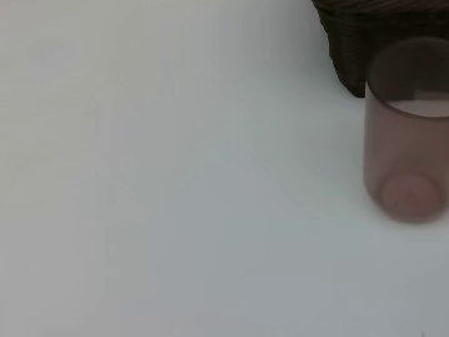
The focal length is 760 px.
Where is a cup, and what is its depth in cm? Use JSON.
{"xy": [423, 128], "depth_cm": 39.8}
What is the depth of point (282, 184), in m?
0.491
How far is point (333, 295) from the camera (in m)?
0.437
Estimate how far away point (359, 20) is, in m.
0.468
